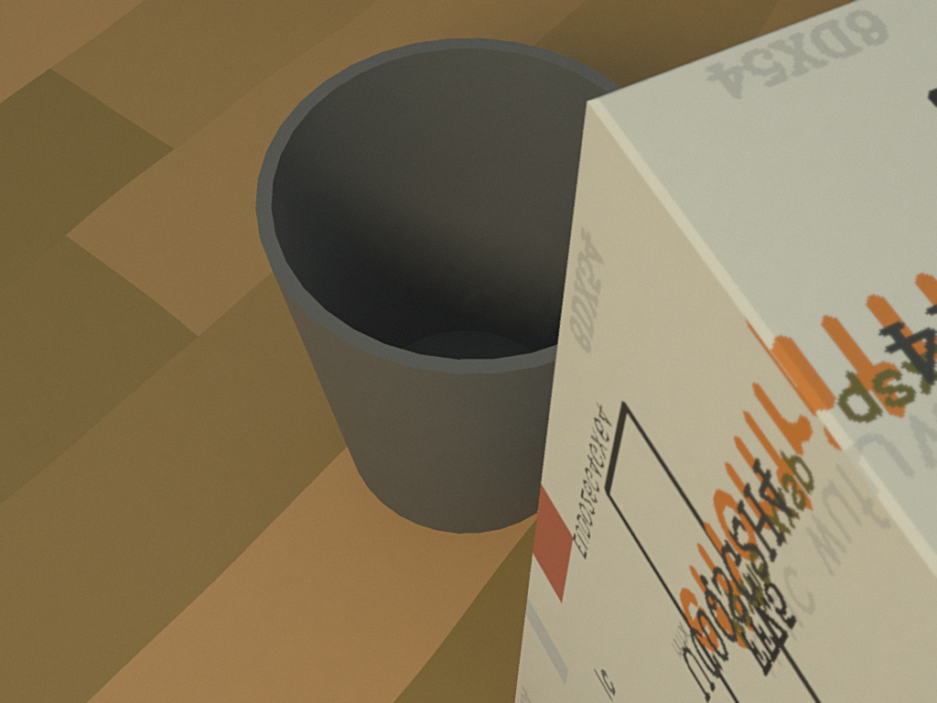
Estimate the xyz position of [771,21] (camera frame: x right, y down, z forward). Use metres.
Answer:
(0.091, -0.099, 0.425)

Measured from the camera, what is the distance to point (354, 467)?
34.1 centimetres

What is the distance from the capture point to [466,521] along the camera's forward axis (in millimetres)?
324

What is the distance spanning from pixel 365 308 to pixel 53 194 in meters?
0.108

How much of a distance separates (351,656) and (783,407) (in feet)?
0.661

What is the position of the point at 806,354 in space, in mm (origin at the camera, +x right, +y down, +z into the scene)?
(31, 0, 129)

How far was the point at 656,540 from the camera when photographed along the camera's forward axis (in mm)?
179

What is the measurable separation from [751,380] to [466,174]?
0.189 meters

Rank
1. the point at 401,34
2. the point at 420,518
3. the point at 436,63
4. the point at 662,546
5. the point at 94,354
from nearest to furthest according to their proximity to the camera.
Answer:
the point at 662,546, the point at 436,63, the point at 420,518, the point at 94,354, the point at 401,34

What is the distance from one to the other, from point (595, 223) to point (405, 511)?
181 mm

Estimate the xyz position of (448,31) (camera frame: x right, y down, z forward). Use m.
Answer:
(-0.006, -0.095, 0.421)

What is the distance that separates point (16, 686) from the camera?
31.0 centimetres

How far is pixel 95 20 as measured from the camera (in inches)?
16.60

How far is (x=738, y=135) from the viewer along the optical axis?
0.143m

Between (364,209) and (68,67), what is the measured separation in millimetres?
145

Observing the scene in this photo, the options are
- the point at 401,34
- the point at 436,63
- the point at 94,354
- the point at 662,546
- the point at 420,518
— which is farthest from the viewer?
the point at 401,34

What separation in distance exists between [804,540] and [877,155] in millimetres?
39

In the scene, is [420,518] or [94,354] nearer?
[420,518]

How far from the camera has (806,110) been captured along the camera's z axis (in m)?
0.145

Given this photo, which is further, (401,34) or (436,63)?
(401,34)

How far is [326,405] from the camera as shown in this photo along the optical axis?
1.149ft

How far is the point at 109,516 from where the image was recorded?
333 mm
